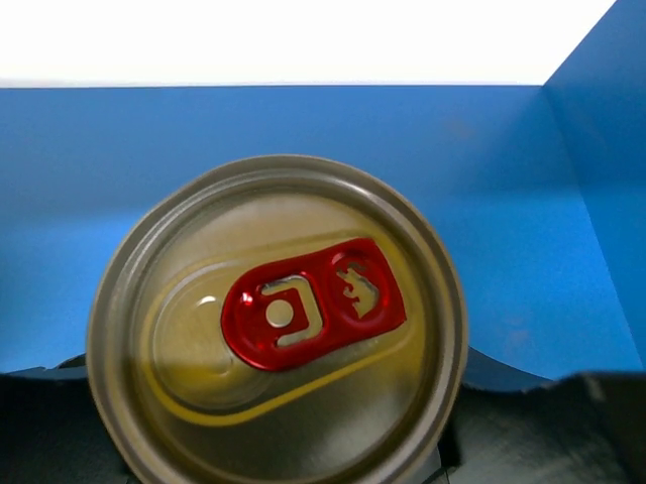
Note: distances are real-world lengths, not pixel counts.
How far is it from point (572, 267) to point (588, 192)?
0.050m

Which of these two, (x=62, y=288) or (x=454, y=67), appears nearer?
(x=62, y=288)

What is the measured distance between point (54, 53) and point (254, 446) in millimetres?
280

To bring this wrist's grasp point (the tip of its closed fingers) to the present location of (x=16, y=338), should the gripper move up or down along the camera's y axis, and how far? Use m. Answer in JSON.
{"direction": "down", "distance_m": 0.025}

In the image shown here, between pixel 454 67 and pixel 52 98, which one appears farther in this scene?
pixel 454 67

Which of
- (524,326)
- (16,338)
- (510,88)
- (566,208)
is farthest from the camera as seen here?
(510,88)

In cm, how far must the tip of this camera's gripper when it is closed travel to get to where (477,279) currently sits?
10.7

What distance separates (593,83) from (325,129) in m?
0.158

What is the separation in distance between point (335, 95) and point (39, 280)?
190 mm

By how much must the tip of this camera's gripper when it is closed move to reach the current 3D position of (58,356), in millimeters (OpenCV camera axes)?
(-113, 33, 28)

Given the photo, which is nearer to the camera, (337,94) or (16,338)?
(16,338)

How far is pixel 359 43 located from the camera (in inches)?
10.42

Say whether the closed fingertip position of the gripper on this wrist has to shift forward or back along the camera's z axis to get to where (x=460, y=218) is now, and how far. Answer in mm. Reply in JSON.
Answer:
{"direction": "forward", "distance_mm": 72}

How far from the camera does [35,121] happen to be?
0.217 m

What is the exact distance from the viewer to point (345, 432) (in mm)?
30

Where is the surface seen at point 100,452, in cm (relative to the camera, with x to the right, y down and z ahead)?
(-1.6, 1.5, 2.9)

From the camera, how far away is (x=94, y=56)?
240 millimetres

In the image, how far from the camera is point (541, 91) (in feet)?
0.862

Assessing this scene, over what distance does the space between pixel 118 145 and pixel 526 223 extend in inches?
9.18

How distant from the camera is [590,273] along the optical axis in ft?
0.712

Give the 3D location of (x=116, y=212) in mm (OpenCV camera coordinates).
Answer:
(-106, -17, 203)

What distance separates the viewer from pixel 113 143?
8.52 inches

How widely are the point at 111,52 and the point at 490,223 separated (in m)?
0.250

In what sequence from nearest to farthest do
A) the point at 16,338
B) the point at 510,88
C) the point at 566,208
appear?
the point at 16,338 < the point at 566,208 < the point at 510,88

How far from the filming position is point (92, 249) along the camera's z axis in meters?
0.195

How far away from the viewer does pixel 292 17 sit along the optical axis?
0.266 m

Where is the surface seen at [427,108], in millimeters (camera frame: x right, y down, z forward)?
(67, -86, 247)
